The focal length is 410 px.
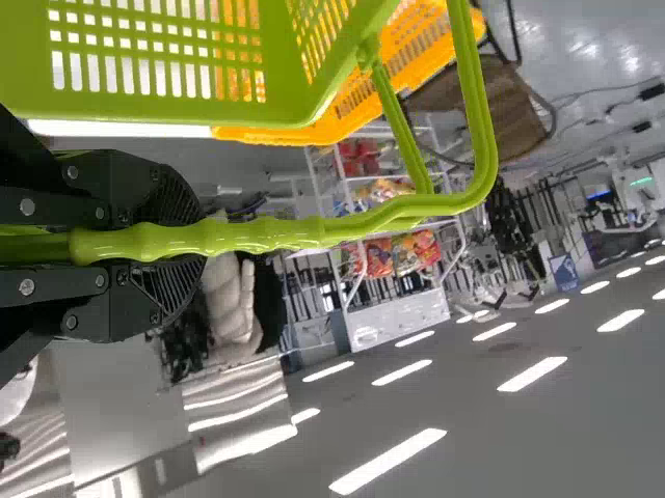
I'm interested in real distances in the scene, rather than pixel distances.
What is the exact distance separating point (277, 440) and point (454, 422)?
1845 millimetres

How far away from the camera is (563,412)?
3.783 metres

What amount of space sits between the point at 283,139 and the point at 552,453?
3508mm

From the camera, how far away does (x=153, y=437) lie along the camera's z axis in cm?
356.1

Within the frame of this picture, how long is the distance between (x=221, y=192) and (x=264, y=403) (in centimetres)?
211.9

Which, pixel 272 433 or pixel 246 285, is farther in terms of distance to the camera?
pixel 272 433

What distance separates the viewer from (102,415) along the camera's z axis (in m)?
3.434

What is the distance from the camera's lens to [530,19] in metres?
2.149

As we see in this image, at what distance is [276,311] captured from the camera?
3.690m

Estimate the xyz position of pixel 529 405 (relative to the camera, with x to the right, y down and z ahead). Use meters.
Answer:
(2.046, 1.662, 4.192)

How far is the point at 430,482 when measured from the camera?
10.497ft

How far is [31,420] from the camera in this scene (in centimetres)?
318.5

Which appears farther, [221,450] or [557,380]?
[557,380]

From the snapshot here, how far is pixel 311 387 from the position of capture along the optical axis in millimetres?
7659

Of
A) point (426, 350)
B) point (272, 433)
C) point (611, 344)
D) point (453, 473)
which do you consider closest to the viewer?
point (453, 473)

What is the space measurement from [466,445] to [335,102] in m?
3.814

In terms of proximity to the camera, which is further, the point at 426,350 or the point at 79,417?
the point at 426,350

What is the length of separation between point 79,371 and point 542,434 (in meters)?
4.027

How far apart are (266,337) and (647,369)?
3.928m

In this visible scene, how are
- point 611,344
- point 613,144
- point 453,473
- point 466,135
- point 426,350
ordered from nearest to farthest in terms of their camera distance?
point 453,473, point 466,135, point 611,344, point 613,144, point 426,350

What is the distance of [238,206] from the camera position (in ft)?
13.717

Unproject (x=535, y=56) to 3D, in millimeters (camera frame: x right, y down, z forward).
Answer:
(1309, -1214, 2595)

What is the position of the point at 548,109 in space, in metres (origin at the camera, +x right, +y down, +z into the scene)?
(0.893, -0.562, 1.672)
